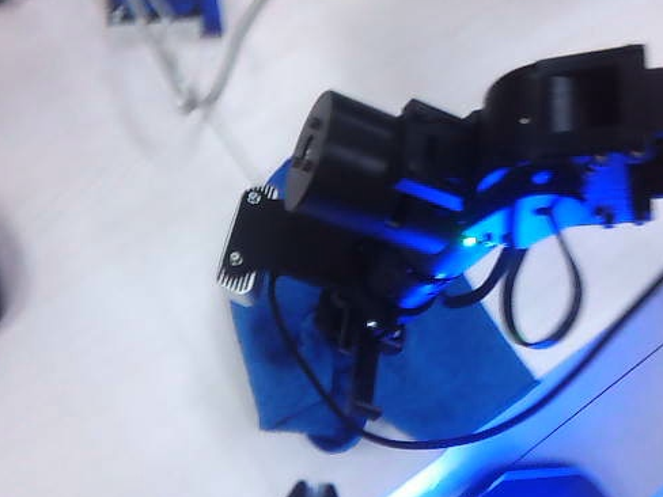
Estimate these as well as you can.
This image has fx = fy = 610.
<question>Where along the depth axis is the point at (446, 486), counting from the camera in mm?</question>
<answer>1160 mm</answer>
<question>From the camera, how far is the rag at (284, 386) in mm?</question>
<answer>417 mm</answer>
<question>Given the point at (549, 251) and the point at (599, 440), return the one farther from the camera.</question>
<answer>the point at (599, 440)</answer>
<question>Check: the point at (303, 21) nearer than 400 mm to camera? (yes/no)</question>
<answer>no</answer>
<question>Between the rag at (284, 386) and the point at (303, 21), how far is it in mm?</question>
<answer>353 mm</answer>
